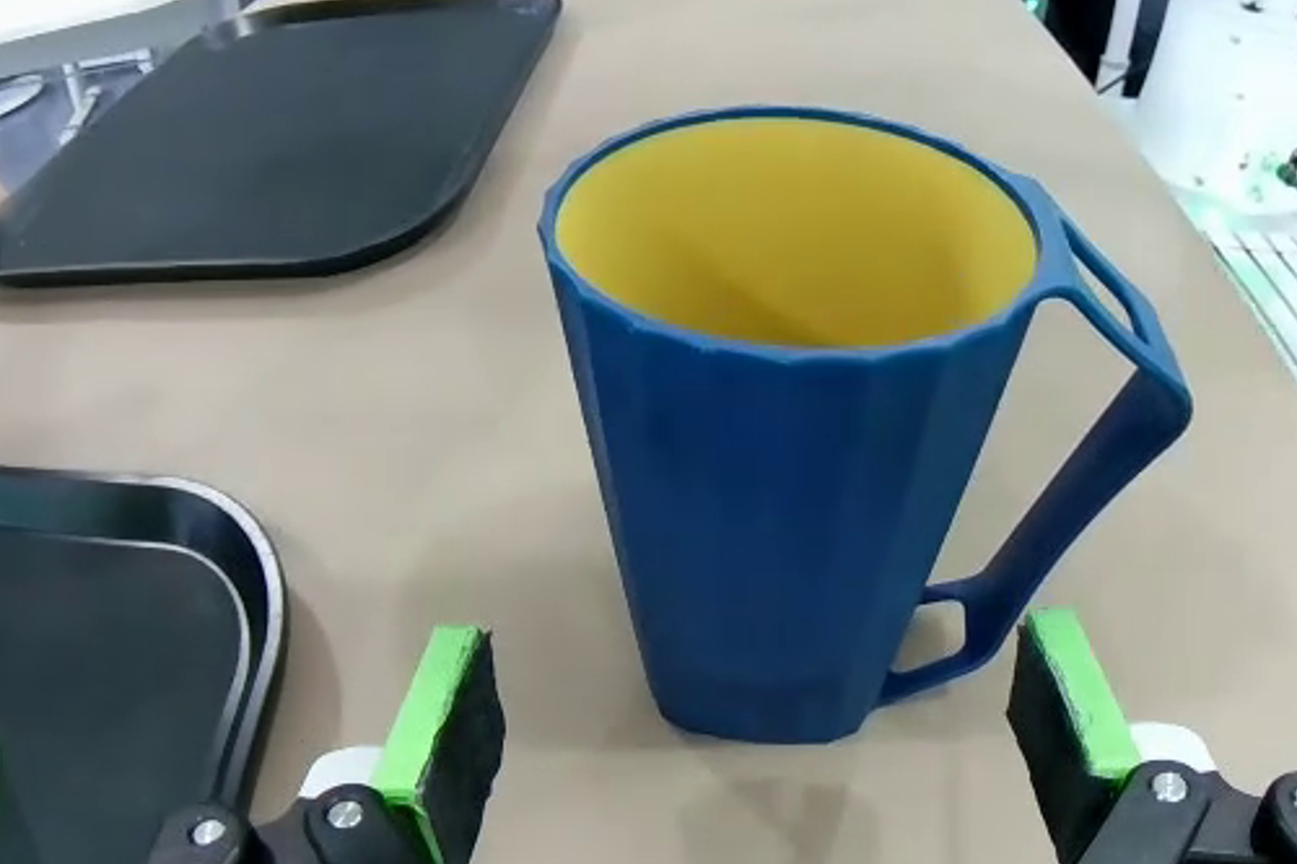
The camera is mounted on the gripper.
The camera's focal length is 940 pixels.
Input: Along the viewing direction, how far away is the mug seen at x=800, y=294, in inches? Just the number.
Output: 7.4
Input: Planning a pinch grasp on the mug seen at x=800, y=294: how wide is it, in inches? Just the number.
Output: 3.8
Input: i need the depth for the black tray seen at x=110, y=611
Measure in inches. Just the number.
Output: 8.1
